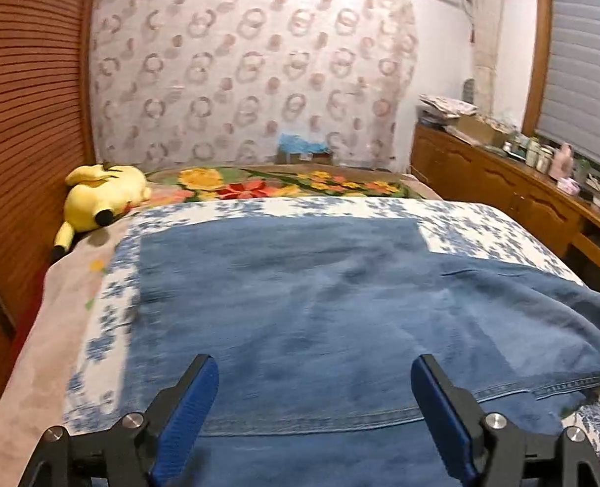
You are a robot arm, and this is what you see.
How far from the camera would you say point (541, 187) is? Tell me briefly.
Estimated at 115 cm.

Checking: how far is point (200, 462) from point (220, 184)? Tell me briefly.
119 cm or so.

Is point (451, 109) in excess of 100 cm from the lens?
yes

